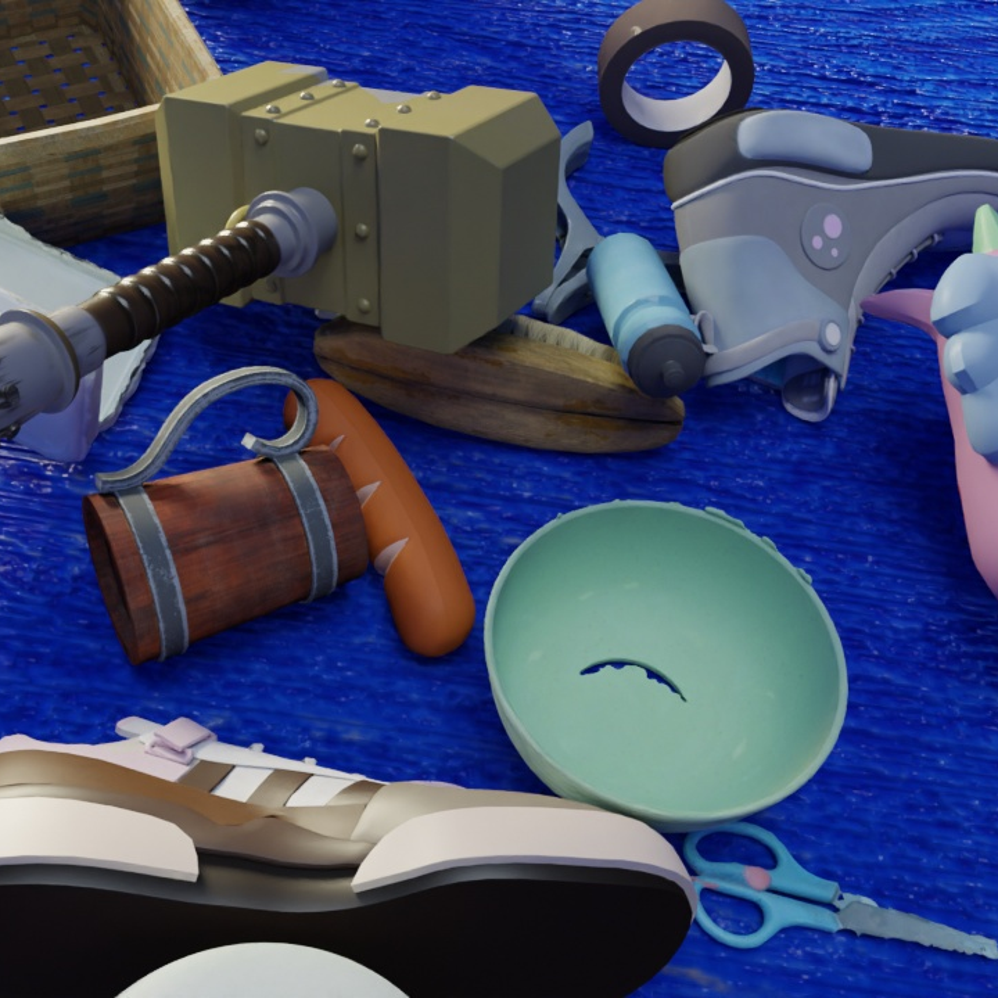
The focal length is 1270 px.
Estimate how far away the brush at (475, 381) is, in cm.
66.0
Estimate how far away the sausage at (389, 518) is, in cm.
61.9
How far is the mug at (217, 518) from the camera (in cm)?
57.2
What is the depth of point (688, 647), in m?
0.515
